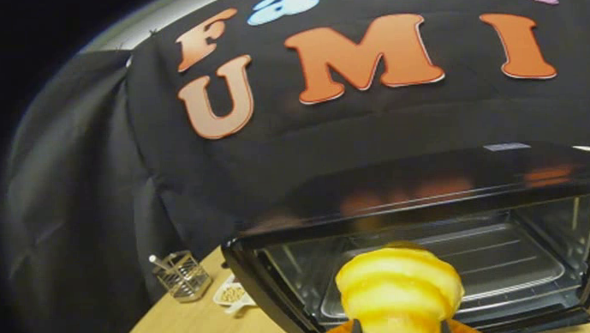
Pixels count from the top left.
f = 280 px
### Report the depth value at the croissant @ (399,293). Give it in cm. A rough figure will do. Number only.
12

### Report the depth value at point (247,121). Give it in cm. A rough figure will do. Number only.
87

### Report the depth value at point (254,129). Give it in cm. A rough figure will do. Number only.
86

### Report the depth value at point (199,314). Give it in cm. A rough figure will do. Number only.
42

### Report the depth value at point (414,325). Give it in cm. A rough figure will do. Number only.
10

